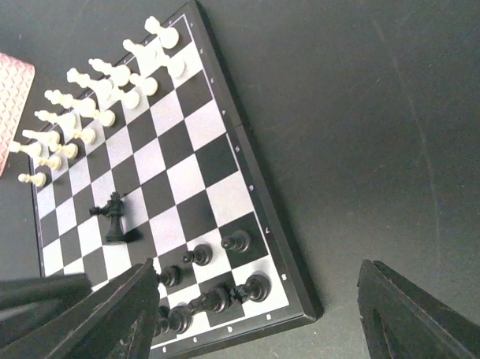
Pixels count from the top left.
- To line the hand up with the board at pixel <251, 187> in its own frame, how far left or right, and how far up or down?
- Left by 0.4cm; down by 3.4cm.
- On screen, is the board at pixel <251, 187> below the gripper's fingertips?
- No.
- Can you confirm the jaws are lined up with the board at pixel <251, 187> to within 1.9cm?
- No.
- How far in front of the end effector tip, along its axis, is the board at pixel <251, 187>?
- ~11.9cm.
